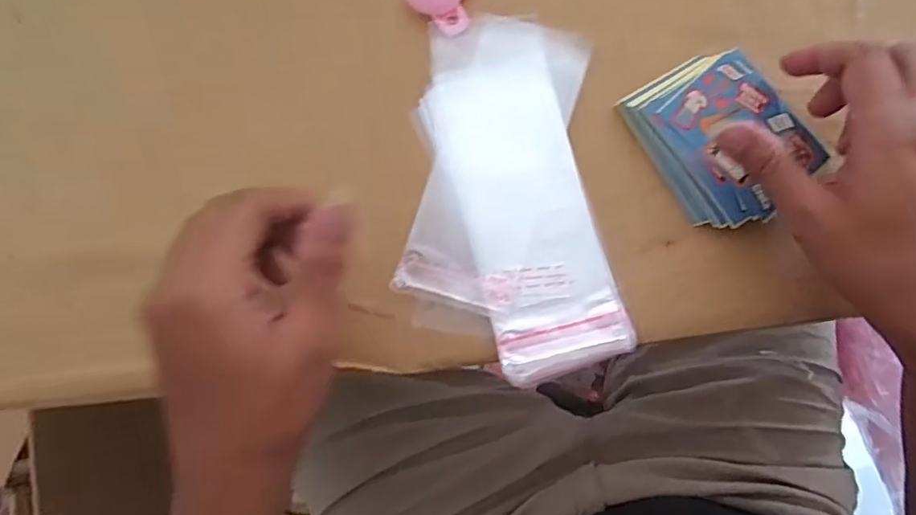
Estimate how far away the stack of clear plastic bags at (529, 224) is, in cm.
32.8
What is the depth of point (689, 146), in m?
0.32
